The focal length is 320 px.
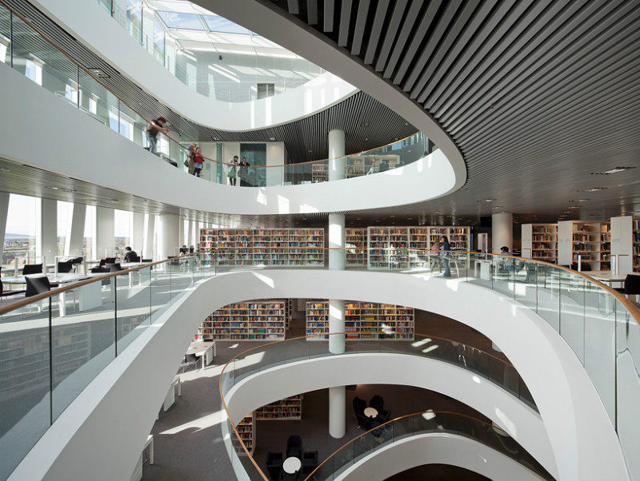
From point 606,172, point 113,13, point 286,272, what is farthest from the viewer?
point 286,272

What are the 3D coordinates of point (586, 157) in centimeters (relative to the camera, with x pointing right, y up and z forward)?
(302, 94, 368)

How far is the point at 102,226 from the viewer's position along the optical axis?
9922mm

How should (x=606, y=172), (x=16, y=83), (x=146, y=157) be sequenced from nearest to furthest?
(x=16, y=83)
(x=606, y=172)
(x=146, y=157)

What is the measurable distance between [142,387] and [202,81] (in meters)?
11.4

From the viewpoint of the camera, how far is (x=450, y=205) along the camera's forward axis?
310 inches

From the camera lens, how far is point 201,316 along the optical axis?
6.51 meters

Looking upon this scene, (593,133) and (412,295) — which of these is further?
(412,295)

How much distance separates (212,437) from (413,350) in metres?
5.66

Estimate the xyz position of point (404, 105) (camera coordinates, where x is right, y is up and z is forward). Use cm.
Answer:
(64, 103, 245)

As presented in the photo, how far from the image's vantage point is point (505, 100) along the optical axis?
96.7 inches

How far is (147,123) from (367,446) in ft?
28.8

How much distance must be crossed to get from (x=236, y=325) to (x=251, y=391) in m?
3.52

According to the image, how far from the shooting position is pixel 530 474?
7805 millimetres

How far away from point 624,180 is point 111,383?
21.7 ft

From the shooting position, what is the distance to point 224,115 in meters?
10.2

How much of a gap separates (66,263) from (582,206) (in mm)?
10984

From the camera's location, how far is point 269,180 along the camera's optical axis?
30.5 feet

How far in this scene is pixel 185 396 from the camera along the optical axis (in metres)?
7.91

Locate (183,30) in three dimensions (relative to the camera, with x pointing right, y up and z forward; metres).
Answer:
(-4.53, 6.98, 10.76)

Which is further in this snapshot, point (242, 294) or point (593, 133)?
point (242, 294)

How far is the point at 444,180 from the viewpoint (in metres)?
5.64

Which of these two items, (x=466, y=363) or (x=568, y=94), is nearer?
(x=568, y=94)
